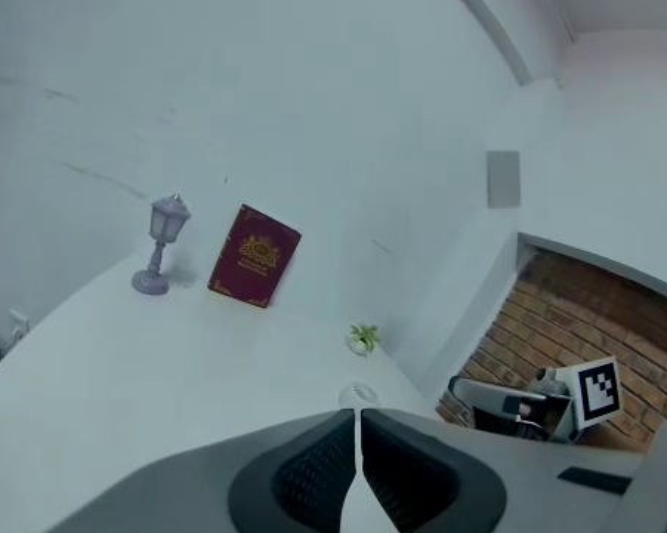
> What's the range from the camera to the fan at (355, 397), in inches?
I'd say 13.2 in.
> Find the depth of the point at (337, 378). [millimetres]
437 mm from the camera.
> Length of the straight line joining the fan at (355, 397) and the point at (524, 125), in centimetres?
Approximately 111.1 cm.
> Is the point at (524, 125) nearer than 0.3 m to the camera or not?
no
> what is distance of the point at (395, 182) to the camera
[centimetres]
66.2 cm, roughly.
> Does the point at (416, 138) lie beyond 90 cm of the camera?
no
